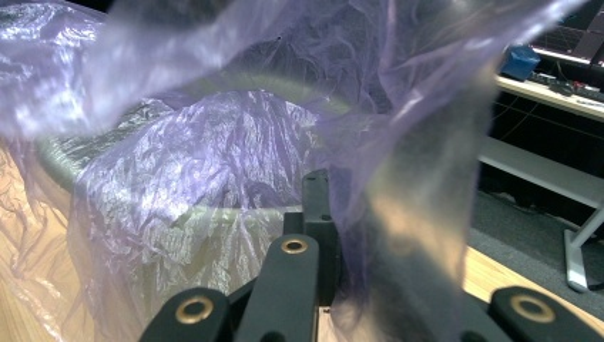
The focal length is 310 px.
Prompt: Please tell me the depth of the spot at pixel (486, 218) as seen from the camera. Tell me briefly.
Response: In this image, the depth of the spot at pixel (486, 218) is roughly 170.7 cm.

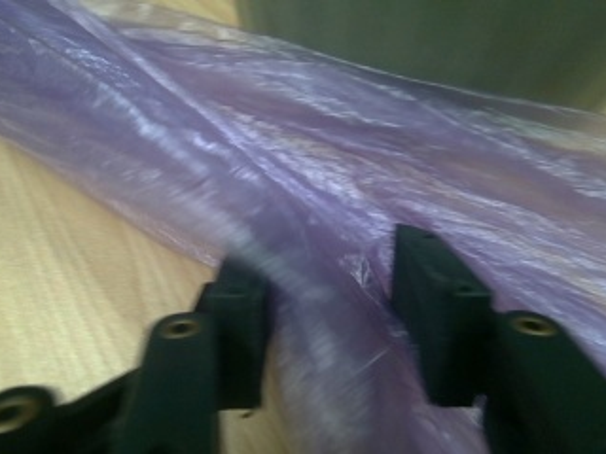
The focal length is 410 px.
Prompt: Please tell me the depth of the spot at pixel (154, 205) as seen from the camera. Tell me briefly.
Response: In this image, the depth of the spot at pixel (154, 205) is roughly 10.5 cm.

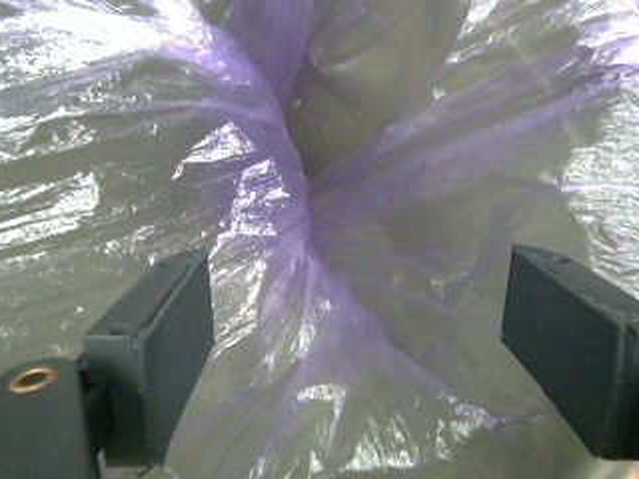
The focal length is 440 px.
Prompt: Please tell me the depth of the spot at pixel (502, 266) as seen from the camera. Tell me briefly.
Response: In this image, the depth of the spot at pixel (502, 266) is roughly 13.0 cm.

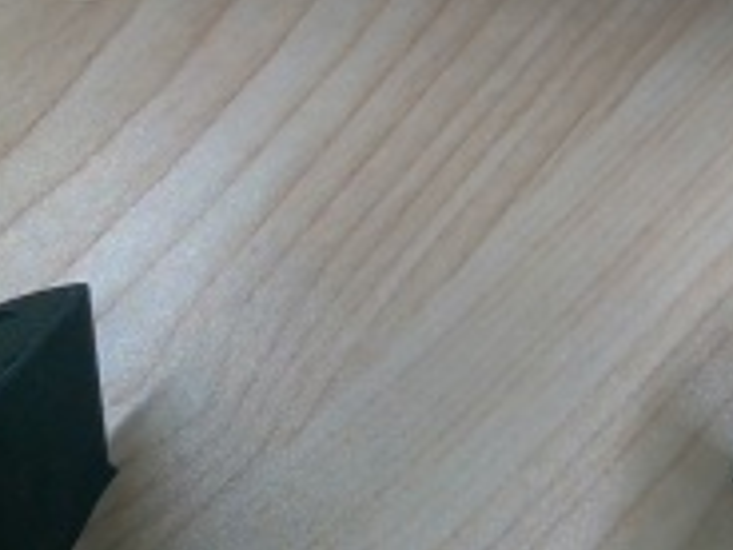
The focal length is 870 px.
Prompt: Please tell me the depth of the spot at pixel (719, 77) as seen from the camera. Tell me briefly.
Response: In this image, the depth of the spot at pixel (719, 77) is roughly 13.5 cm.

